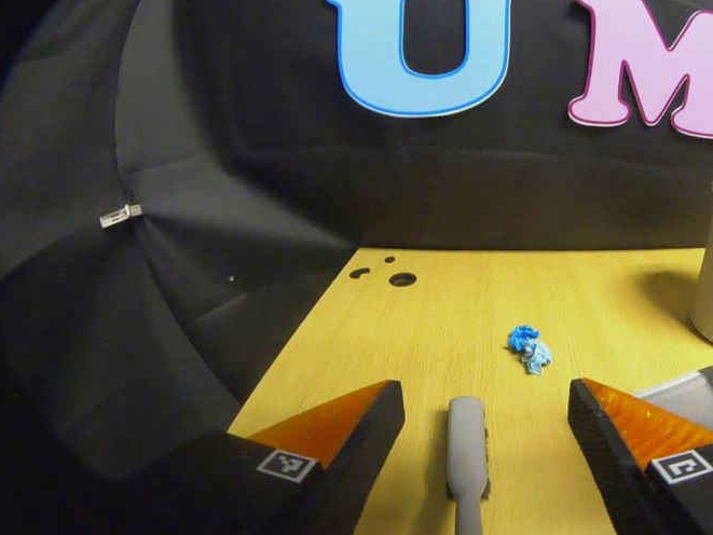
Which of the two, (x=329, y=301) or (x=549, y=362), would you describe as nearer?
(x=549, y=362)

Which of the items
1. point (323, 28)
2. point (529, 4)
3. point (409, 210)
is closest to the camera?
point (529, 4)

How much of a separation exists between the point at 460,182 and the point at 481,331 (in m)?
0.30

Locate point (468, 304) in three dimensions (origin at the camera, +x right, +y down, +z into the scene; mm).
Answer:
(177, 70, 531)

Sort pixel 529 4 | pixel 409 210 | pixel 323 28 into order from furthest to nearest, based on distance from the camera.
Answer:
1. pixel 409 210
2. pixel 323 28
3. pixel 529 4

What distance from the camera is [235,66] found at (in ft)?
1.78

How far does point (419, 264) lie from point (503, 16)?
53.8 centimetres

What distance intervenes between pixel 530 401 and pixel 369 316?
0.962ft

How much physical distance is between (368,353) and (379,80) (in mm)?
470

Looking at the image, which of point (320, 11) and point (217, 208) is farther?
point (217, 208)

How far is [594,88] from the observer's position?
371mm

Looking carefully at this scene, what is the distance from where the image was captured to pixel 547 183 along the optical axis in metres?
0.51

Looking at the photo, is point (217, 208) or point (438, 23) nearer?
point (438, 23)

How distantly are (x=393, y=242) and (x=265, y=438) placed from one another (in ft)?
2.04

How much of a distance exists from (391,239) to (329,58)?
41.5 cm

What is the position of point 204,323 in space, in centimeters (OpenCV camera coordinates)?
(-38.1, 15.5, 77.6)

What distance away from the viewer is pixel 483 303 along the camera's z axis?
525 mm

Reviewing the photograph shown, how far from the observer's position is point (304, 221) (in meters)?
0.72

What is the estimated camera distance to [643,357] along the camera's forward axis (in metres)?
0.32

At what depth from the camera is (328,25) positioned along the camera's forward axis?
449 mm

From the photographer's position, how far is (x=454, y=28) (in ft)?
1.28

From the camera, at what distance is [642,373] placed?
293mm

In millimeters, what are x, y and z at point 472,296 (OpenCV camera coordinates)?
(191, 56, 550)
